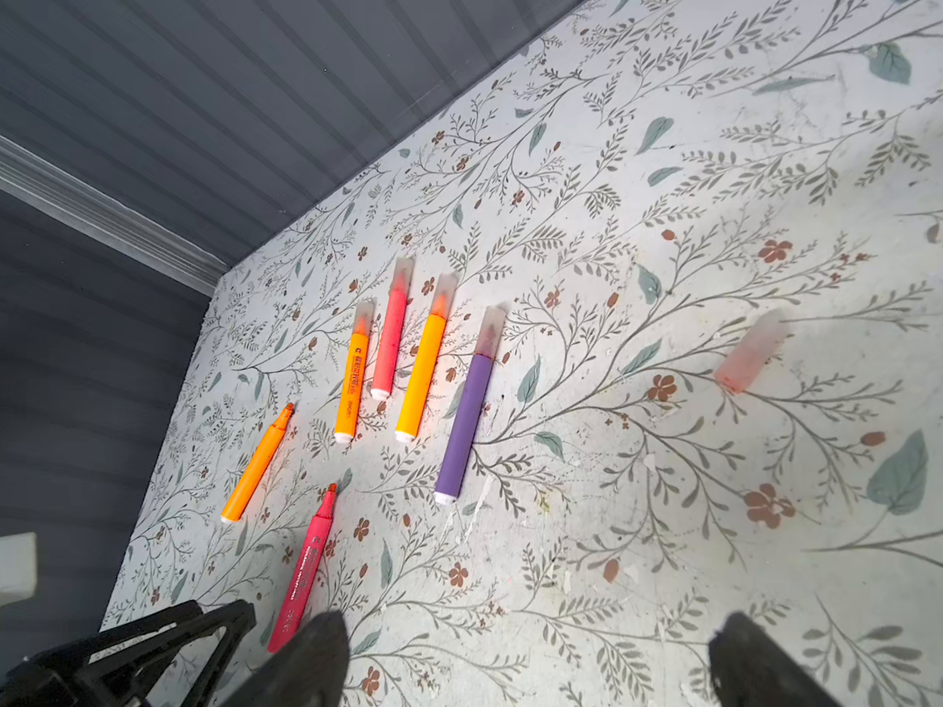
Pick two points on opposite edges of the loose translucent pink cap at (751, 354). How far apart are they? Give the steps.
Physical size ~ 4.5 cm
Edges: (726, 388), (782, 313)
Apparent size = sqrt((782 - 726)**2 + (388 - 313)**2) = 94 px
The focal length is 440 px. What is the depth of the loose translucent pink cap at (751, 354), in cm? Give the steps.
Depth = focal length * physical size / apparent size = 440 * 4.5 / 94 = 21.1 cm
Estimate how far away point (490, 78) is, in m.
0.47
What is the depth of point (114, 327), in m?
0.65
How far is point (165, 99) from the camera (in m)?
0.54
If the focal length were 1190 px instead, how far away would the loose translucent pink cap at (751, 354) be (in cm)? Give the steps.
Depth = focal length * physical size / apparent size = 1190 * 4.5 / 94 = 57.0 cm
